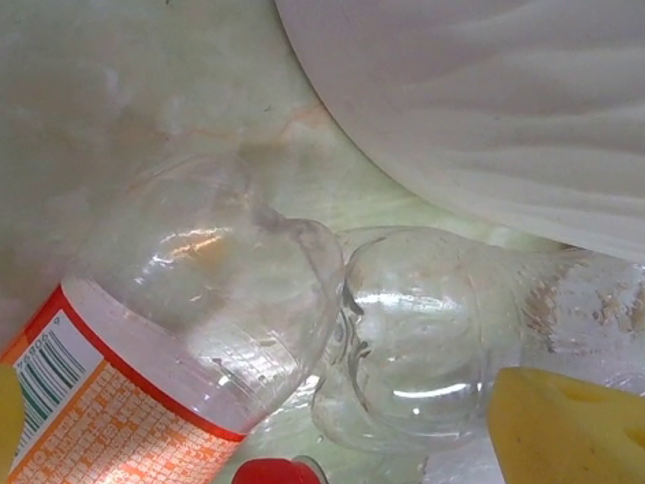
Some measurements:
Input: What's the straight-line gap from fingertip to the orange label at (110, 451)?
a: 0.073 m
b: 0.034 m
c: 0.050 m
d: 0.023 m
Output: b
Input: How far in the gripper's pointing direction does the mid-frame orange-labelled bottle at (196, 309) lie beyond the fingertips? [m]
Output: 0.016 m
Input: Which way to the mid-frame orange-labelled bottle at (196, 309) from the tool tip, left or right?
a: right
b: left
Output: b
